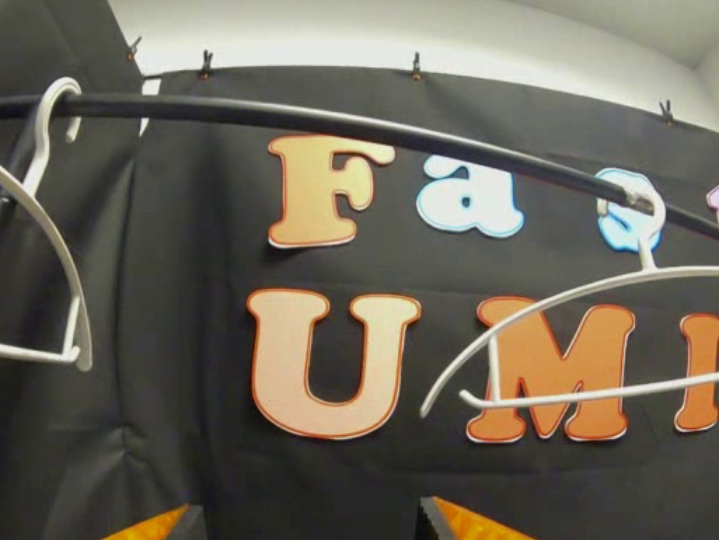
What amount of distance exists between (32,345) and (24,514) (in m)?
0.308

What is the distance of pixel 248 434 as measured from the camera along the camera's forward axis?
0.743 meters

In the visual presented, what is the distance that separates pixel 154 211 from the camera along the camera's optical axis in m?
0.840

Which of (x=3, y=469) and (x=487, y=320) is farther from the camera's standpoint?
(x=487, y=320)

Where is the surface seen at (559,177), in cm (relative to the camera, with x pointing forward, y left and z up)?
(31.5, -15.5, 8.2)

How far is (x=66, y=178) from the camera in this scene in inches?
25.51

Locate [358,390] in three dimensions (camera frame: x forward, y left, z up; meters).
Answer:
(0.757, 0.000, -0.238)

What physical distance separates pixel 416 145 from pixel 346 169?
2.109 feet

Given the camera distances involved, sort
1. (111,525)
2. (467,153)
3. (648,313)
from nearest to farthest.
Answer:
(467,153) < (111,525) < (648,313)

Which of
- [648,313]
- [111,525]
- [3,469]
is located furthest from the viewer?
[648,313]

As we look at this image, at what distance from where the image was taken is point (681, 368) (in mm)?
739

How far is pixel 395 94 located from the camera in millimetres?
1078

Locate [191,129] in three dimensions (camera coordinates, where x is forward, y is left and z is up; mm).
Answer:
(958, 385, 384)

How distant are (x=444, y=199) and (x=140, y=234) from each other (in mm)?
621

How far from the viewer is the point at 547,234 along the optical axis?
87.8cm

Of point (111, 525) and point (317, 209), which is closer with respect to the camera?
point (111, 525)

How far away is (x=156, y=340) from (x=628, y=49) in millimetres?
2755

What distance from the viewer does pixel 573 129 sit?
1.009 meters

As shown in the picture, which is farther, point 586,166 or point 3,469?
point 586,166

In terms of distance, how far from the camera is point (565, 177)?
1.033 feet

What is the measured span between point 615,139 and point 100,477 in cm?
139.9

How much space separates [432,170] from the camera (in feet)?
3.085

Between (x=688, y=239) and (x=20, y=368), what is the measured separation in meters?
1.349
